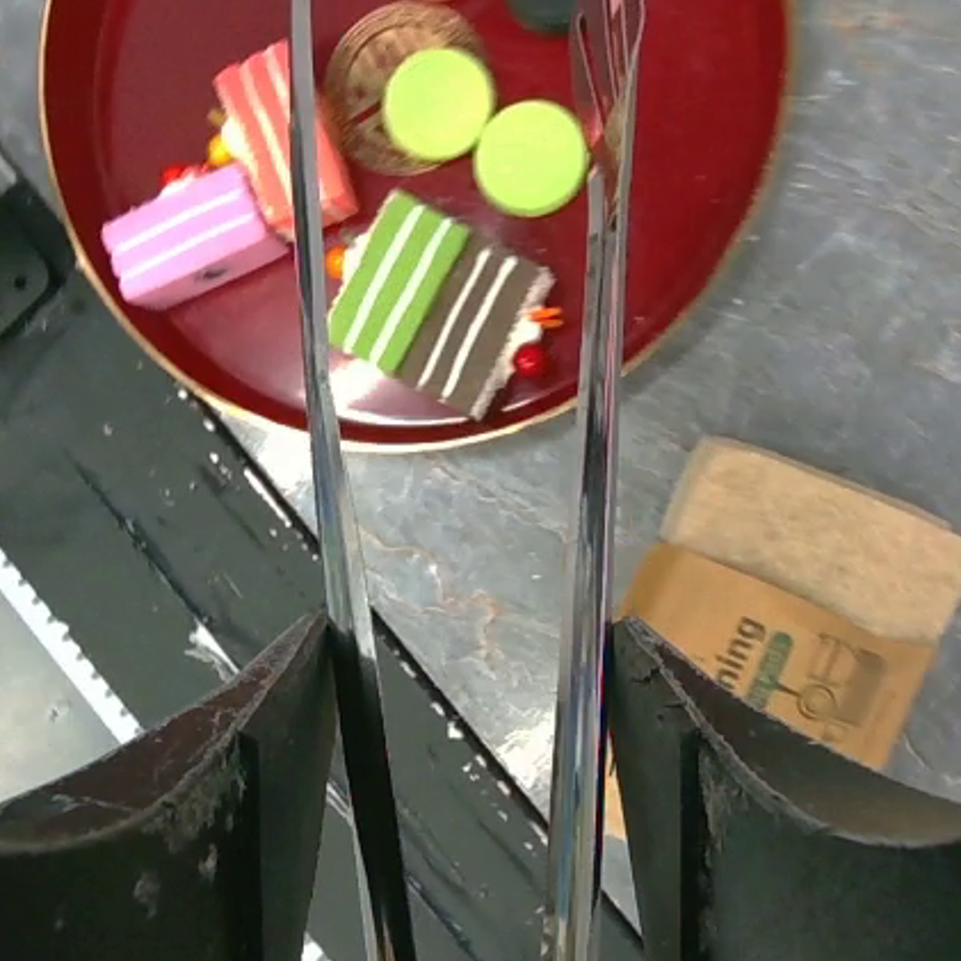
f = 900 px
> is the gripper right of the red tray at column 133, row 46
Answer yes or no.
Yes
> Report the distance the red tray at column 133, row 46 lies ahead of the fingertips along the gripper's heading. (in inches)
Roughly 13in ahead of the tips.
